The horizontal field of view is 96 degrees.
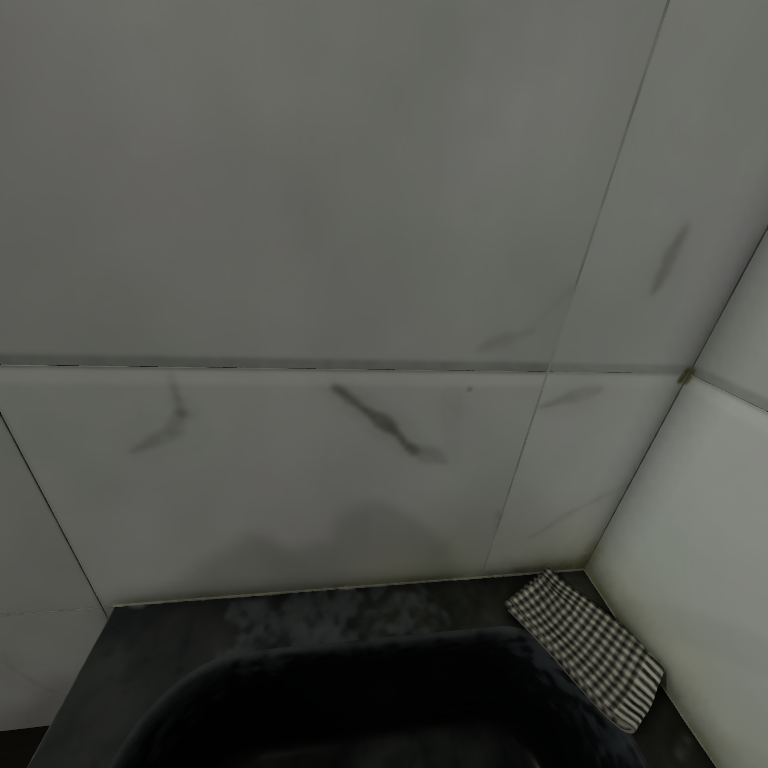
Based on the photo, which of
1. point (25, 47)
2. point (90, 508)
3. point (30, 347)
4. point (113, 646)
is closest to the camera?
point (25, 47)

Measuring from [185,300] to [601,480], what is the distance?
0.447 meters

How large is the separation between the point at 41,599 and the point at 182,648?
0.541 feet

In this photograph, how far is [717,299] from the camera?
297 mm

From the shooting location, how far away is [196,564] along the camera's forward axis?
14.64 inches

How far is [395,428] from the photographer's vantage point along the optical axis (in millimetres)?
320

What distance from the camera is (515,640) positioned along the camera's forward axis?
39.7 cm

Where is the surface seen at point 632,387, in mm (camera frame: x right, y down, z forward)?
(240, 3, 331)

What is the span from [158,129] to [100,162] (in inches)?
1.60

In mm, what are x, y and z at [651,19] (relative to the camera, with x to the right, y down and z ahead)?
(158, -216, 203)

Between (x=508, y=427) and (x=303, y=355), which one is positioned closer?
(x=303, y=355)

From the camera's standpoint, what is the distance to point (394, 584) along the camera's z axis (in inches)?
16.95

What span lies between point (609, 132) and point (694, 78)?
0.057 metres

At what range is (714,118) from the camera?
0.231 m

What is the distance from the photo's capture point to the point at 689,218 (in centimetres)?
26.1

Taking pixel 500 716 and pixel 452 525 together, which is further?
pixel 500 716

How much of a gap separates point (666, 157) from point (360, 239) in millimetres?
221

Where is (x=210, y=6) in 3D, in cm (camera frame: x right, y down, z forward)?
(-9.0, -19.6, 17.8)

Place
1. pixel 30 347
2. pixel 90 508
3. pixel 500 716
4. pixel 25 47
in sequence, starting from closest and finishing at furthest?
pixel 25 47 < pixel 30 347 < pixel 90 508 < pixel 500 716

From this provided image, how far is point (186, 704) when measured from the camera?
0.340 m

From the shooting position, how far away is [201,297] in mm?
245

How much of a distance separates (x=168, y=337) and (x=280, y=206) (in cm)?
12.7
